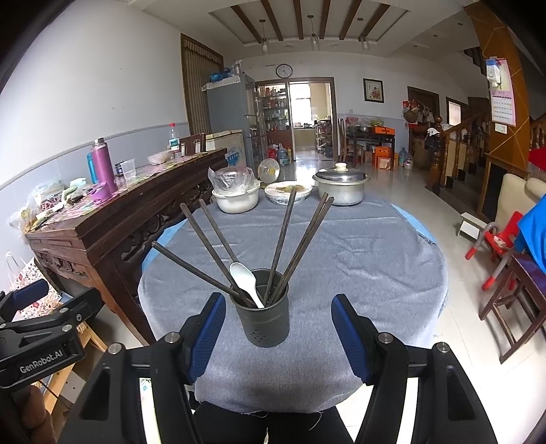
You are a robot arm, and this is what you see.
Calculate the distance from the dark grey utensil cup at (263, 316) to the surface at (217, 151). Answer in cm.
101.8 centimetres

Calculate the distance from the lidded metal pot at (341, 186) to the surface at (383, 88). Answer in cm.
483.9 centimetres

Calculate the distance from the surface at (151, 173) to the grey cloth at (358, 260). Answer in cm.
77.5 centimetres

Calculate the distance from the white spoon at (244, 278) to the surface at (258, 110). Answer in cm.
414.9 centimetres

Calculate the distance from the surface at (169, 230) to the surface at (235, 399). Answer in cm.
59.6 centimetres

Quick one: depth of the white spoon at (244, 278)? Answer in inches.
11.1 inches

